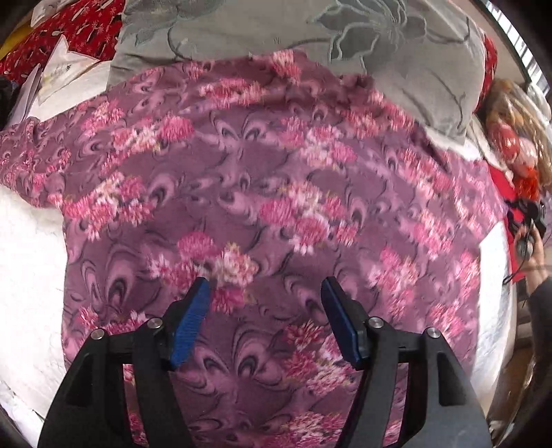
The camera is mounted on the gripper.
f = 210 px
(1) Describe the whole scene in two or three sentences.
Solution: A purple garment with a pink floral pattern is spread out on a white surface, with its sleeves reaching out to both sides. Behind it is a grey cushion with an embroidered leafy design, and there are red patterned fabrics near the top corners. Two dark gripper fingers with blue tips reach in from the bottom edge.
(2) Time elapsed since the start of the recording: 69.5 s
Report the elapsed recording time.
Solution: 69.5 s
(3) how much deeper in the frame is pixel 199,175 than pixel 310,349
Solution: The depth of pixel 199,175 exceeds that of pixel 310,349 by 33mm.
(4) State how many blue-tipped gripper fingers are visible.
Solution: Two
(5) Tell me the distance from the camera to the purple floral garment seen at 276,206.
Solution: The purple floral garment seen at 276,206 sits 154mm from the camera.
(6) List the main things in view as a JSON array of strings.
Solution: ["purple floral garment", "grey embroidered cushion", "red patterned fabric", "white surface", "gripper fingers with blue tips"]
